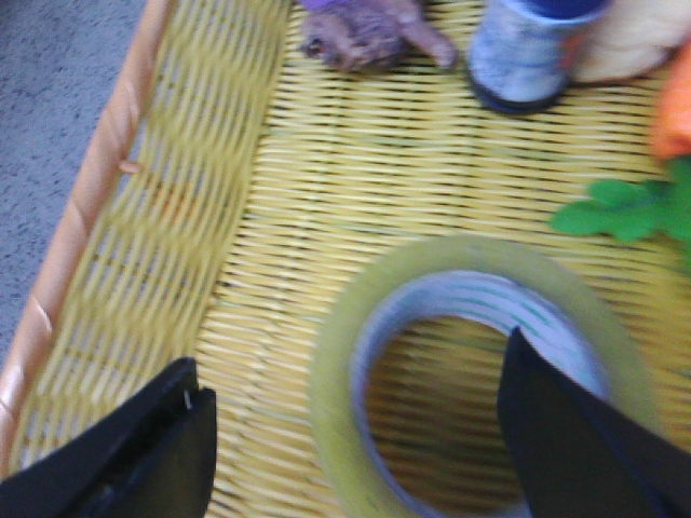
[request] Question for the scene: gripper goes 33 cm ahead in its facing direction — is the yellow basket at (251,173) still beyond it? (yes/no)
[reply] No.
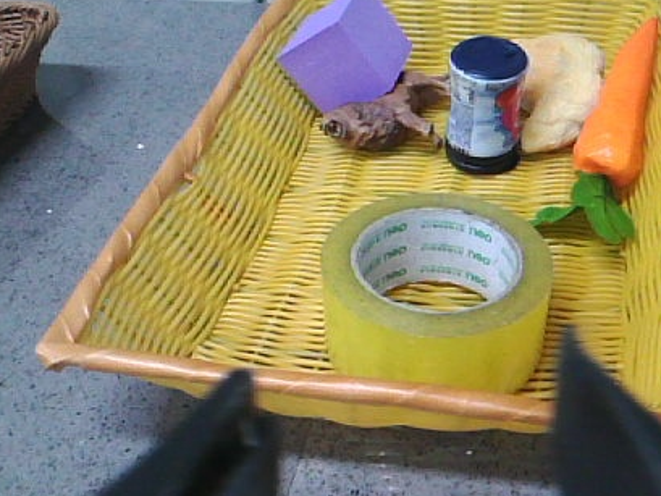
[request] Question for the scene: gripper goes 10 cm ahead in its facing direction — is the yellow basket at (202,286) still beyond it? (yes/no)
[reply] Yes.
